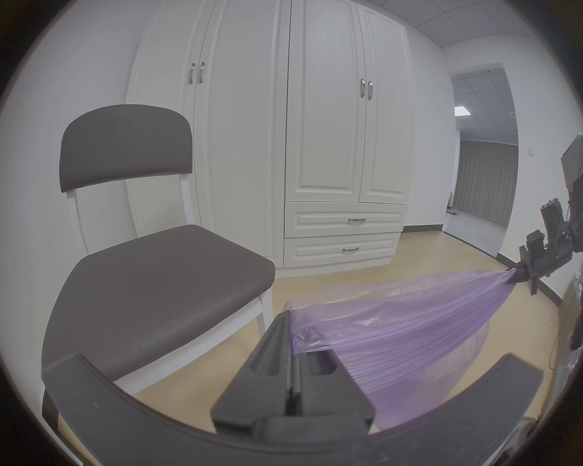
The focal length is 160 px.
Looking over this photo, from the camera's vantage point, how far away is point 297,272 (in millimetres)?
905

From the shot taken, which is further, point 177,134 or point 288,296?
point 288,296

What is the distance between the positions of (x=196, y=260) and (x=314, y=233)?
637 millimetres

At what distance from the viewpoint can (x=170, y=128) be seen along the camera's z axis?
1.051 feet

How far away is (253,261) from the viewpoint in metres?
0.26

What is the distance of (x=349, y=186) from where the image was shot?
2.479 feet

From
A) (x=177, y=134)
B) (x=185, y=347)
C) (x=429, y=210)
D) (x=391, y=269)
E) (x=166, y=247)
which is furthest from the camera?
(x=429, y=210)

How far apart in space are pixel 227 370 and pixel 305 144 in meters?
0.93

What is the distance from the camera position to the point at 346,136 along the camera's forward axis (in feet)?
2.15

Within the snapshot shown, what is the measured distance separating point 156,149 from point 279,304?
76.4 centimetres

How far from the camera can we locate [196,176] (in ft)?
1.98

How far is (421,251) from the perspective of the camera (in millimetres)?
1213

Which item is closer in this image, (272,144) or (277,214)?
(272,144)

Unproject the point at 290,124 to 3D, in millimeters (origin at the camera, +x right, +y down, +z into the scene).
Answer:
(-5, -473, 597)

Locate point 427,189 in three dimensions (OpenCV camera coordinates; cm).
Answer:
(167.0, -54.4, 151.2)

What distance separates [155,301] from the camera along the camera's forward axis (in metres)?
0.14

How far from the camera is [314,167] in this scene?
689 millimetres

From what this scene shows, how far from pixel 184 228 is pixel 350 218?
2.478 ft

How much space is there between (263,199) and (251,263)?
500 millimetres

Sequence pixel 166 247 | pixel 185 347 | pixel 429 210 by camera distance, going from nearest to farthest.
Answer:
pixel 185 347 < pixel 166 247 < pixel 429 210

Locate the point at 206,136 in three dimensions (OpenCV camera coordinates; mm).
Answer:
(-358, -411, 548)

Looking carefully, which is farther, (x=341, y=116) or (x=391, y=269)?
(x=391, y=269)

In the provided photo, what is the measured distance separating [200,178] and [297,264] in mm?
653
